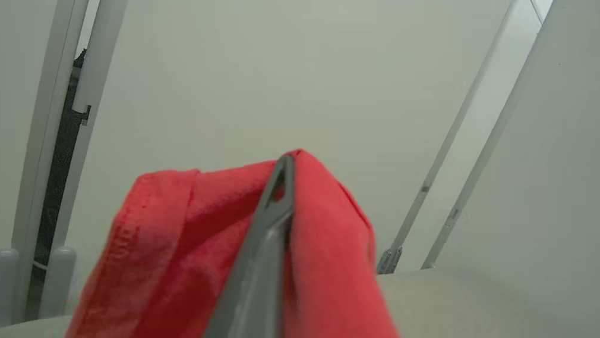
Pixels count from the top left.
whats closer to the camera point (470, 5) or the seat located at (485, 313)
The seat located at (485, 313), by the look of it.
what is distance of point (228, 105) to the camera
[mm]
It's 558mm away.
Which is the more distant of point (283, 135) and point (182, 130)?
Point (283, 135) is the more distant one.
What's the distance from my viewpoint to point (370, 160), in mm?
894mm from the camera.
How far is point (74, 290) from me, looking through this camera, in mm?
About 542mm from the camera.
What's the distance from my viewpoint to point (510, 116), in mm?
Estimated at 837mm.
